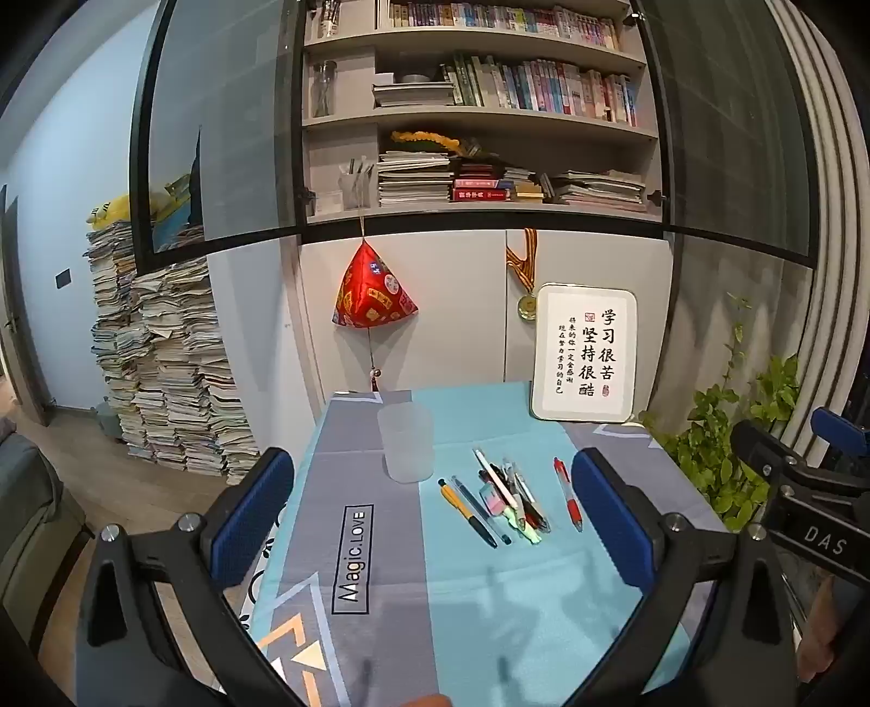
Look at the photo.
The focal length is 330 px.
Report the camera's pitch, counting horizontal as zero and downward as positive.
23 deg
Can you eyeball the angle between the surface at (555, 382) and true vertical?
25 deg
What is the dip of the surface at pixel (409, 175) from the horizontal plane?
86 deg
